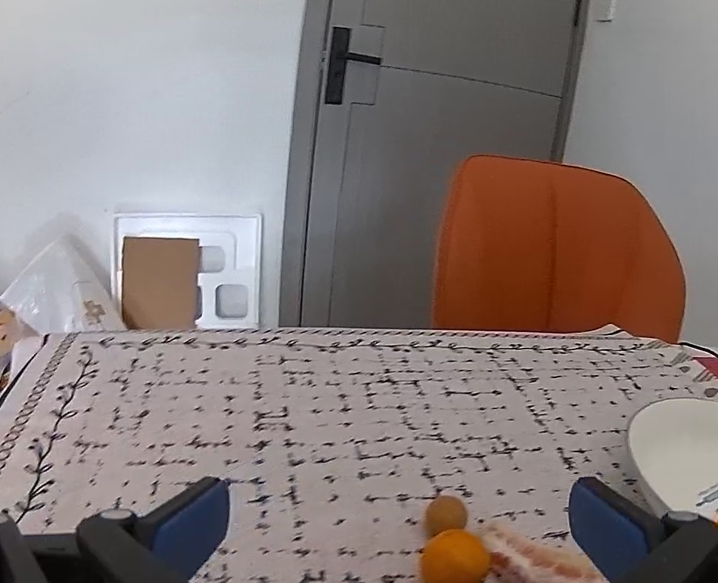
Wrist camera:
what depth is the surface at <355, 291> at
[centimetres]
Around 184.7 centimetres
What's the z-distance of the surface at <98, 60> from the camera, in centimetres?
Around 146.8 centimetres
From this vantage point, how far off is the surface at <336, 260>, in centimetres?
Around 180.6 centimetres
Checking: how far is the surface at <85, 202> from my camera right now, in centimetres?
Around 161.2 centimetres
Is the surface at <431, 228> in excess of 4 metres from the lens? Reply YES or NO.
NO
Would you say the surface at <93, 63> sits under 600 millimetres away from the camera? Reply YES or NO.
NO
